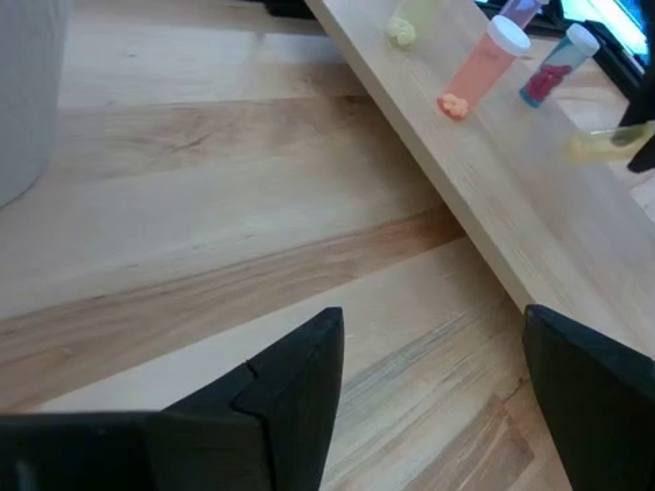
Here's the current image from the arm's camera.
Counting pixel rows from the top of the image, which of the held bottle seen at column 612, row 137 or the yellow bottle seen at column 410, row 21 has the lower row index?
the yellow bottle
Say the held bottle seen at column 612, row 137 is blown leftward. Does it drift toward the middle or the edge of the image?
the middle
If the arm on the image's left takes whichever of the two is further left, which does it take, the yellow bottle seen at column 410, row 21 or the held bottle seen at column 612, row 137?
the yellow bottle
